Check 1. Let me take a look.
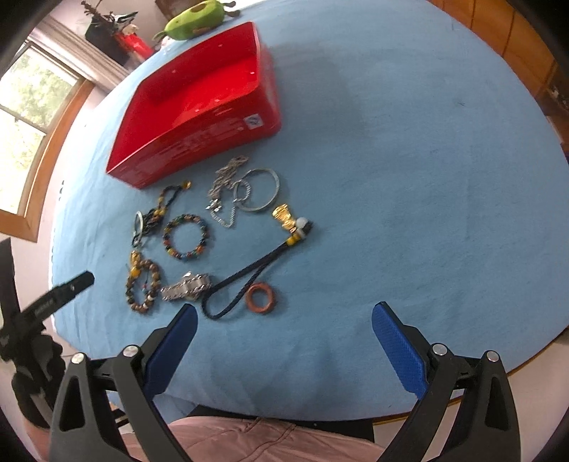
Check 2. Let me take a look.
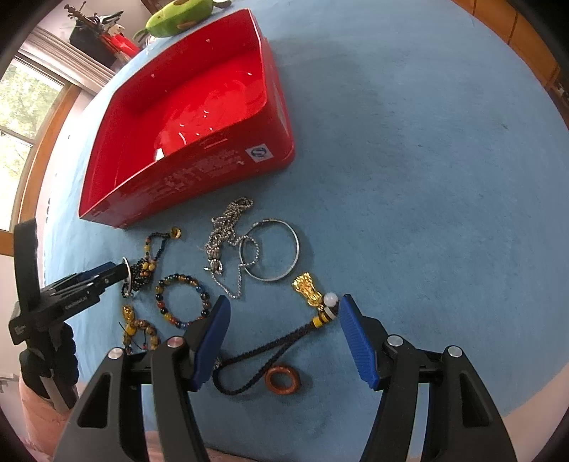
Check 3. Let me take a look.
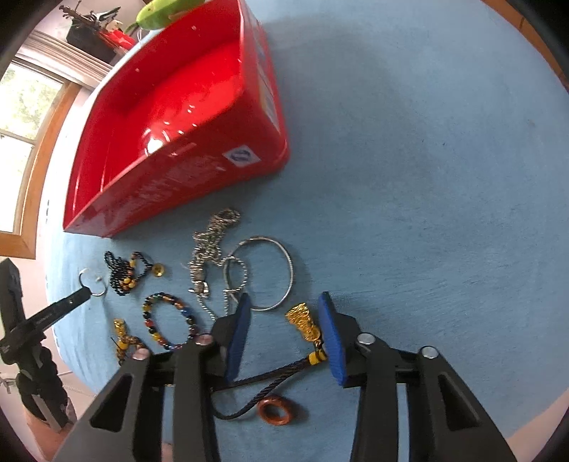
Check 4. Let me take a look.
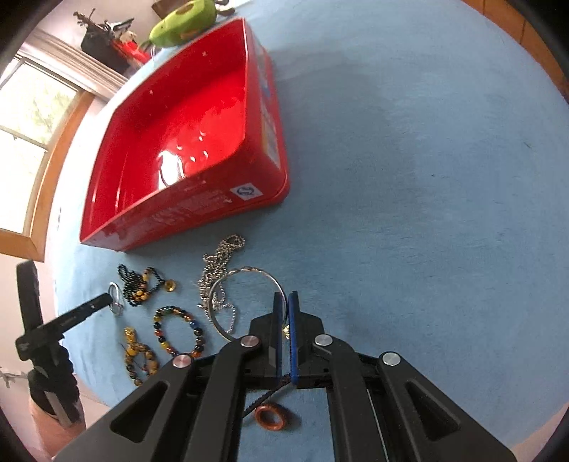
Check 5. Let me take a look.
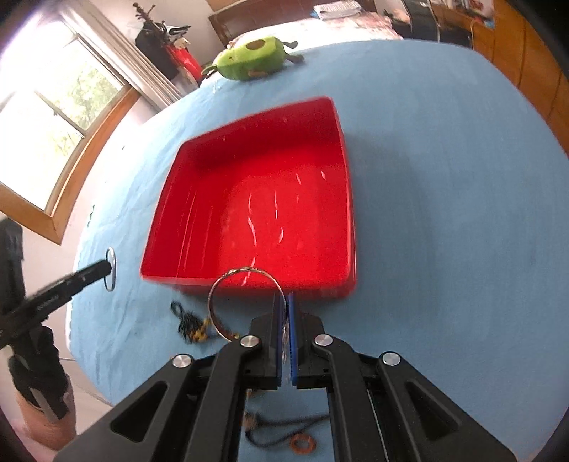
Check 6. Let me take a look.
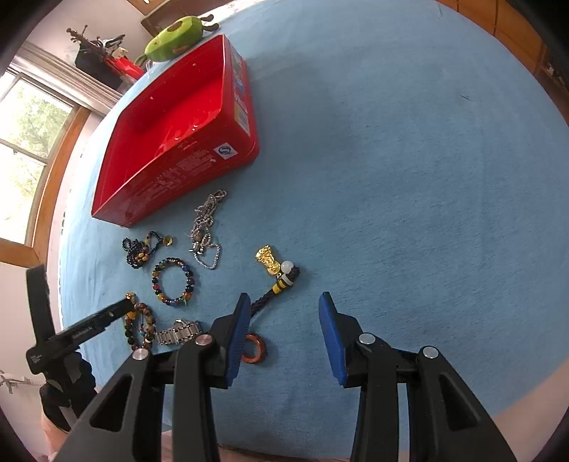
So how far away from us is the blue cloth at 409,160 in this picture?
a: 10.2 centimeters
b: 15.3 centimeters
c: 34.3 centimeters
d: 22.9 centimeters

b

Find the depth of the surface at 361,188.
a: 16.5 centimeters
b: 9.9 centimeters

a

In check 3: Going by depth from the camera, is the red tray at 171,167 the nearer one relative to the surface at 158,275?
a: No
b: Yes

b

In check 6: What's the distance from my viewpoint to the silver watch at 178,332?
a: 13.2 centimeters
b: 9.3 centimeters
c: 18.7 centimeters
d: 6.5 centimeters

c

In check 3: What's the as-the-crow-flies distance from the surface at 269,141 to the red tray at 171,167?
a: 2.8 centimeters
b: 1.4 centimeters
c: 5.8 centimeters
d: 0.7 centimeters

c

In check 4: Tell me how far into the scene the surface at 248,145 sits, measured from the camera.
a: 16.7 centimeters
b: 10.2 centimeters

b

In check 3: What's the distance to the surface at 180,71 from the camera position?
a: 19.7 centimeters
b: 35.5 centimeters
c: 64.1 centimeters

a

